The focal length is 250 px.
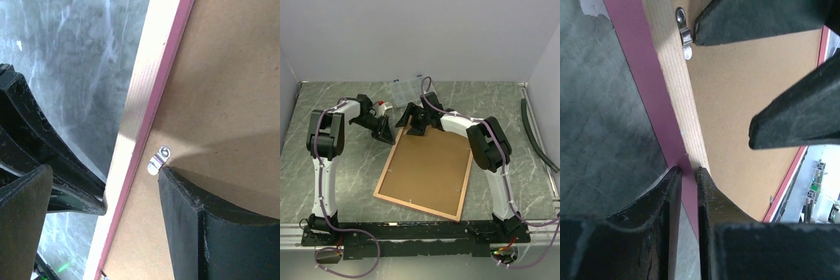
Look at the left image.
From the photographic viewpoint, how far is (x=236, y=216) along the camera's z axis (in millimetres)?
77

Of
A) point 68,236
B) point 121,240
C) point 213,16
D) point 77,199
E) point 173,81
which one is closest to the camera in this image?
point 213,16

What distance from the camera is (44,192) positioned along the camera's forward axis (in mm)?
129

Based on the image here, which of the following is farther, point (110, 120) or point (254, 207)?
point (110, 120)

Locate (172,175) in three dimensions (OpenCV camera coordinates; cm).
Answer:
(1.5, 1.7, 12.5)

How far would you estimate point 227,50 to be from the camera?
109 mm

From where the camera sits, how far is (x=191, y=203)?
0.295ft

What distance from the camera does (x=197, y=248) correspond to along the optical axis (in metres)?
0.08

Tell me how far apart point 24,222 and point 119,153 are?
0.251 feet

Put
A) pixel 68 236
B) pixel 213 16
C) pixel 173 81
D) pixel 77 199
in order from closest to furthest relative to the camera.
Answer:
pixel 213 16 < pixel 173 81 < pixel 77 199 < pixel 68 236

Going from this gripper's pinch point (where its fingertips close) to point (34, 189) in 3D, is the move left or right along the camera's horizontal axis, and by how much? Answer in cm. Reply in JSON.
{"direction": "left", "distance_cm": 2.8}

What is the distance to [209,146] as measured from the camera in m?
0.13

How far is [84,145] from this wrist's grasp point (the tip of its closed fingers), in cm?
9.0

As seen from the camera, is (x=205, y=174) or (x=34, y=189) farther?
(x=205, y=174)

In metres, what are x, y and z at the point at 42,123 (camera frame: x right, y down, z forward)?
(-0.072, -0.012, 0.179)

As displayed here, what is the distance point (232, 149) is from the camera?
0.12 m

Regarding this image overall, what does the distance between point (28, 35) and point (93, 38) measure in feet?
0.34

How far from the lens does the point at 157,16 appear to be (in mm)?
112

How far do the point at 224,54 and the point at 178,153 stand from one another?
0.06m

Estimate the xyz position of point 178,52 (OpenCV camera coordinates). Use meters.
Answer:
(0.018, -0.042, 0.123)

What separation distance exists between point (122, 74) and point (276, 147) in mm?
99

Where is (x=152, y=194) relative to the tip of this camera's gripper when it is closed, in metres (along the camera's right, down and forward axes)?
(0.028, 0.018, 0.024)

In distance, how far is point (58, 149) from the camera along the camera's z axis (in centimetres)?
18.3

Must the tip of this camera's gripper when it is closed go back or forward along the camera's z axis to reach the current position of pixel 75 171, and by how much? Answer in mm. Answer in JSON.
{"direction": "forward", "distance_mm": 41}

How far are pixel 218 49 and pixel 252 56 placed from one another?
15mm

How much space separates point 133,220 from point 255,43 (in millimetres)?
148
